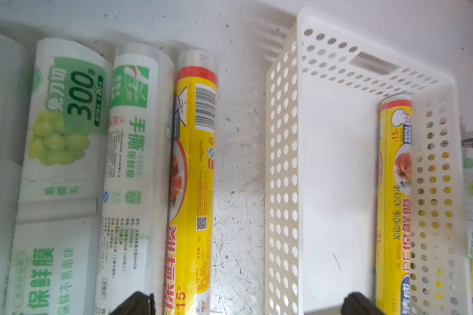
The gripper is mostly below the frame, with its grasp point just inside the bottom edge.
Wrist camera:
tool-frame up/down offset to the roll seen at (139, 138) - up: 4.7 cm
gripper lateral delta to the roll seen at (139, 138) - left: 8.1 cm
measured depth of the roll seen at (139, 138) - 15.6 cm
